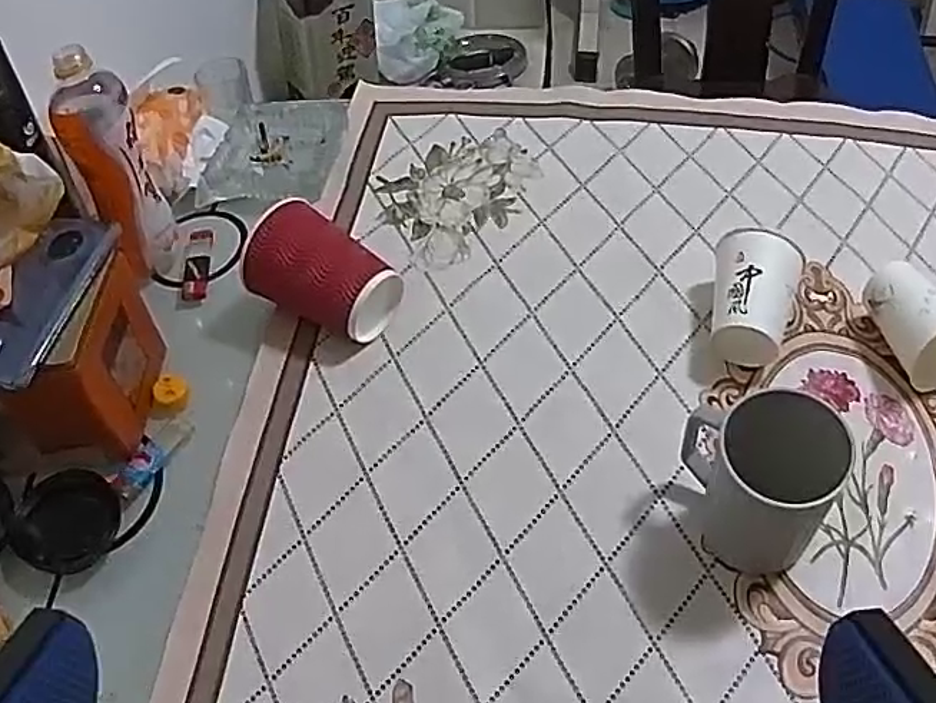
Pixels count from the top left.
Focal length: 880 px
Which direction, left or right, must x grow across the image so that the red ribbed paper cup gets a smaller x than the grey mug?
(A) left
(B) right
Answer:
B
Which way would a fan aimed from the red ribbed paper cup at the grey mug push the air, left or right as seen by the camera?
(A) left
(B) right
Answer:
B
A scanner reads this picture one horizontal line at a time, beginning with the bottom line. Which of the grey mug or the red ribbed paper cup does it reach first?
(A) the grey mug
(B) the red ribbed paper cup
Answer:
A
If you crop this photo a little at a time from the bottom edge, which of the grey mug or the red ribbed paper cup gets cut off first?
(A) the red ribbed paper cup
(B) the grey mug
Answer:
B
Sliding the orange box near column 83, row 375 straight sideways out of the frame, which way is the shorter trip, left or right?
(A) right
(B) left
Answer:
B
